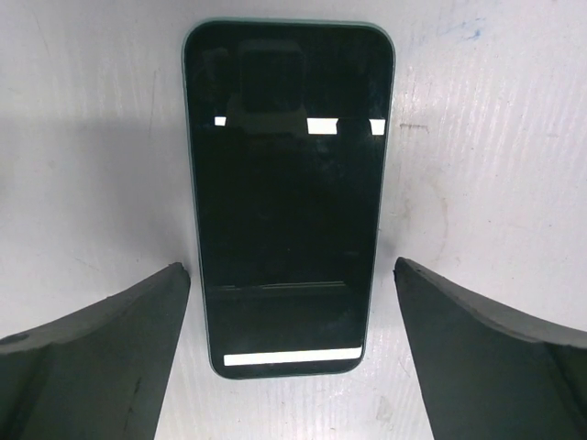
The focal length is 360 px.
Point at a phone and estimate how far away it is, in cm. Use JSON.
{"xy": [288, 192], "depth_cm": 13.7}
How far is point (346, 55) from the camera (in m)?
0.12
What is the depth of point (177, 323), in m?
0.13
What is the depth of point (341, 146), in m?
0.13
